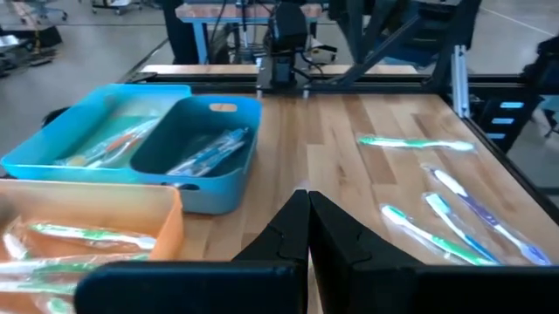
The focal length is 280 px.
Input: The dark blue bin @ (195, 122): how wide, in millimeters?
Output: Something like 157 millimeters.
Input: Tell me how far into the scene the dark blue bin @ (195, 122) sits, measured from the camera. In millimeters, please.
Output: The dark blue bin @ (195, 122) sits about 501 millimeters away.
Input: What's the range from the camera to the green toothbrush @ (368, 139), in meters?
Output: Depth: 0.513 meters.
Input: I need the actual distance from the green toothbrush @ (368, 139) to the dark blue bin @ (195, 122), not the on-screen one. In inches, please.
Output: 12.3 inches
